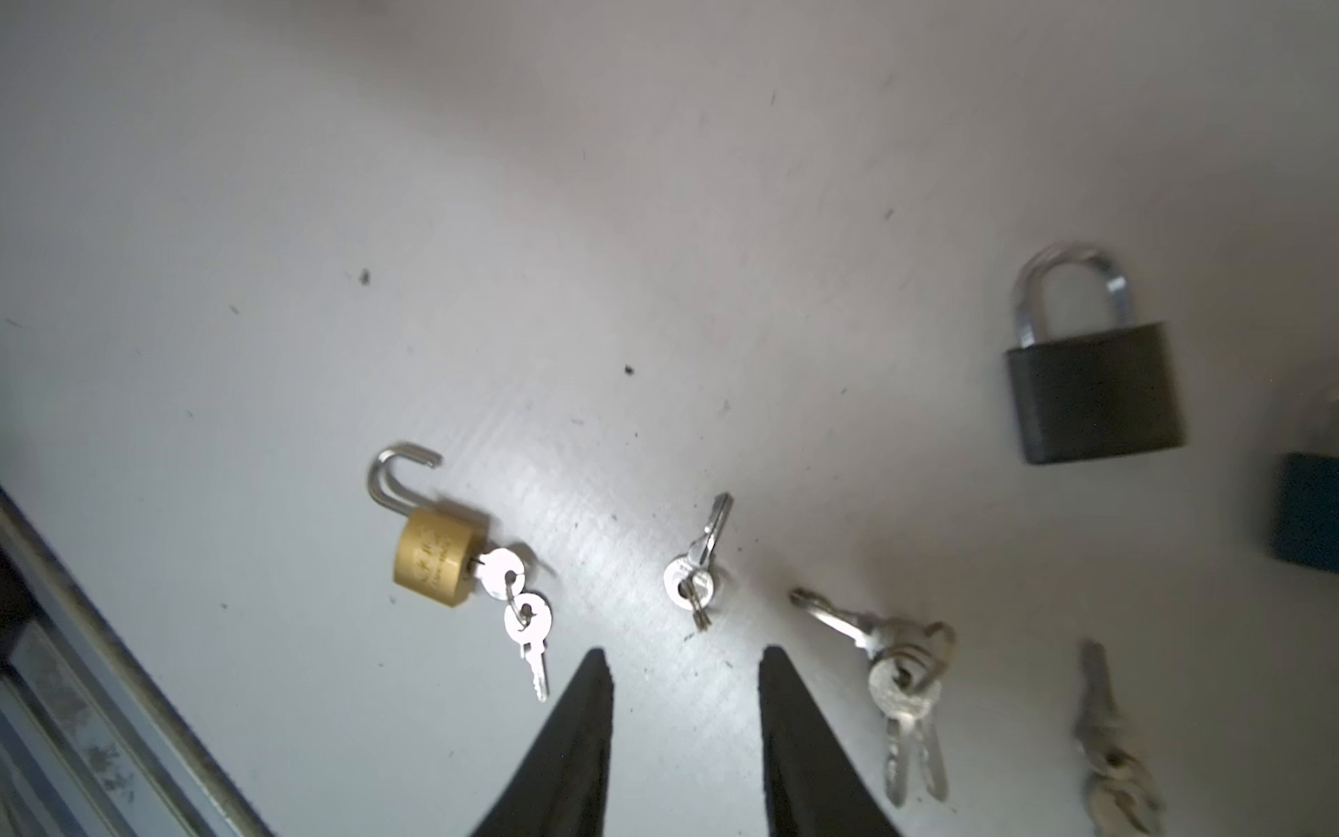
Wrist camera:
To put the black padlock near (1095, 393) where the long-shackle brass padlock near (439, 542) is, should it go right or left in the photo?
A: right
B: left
B: left
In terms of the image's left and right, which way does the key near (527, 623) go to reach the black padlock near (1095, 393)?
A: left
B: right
B: right
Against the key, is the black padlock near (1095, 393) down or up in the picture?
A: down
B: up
B: up
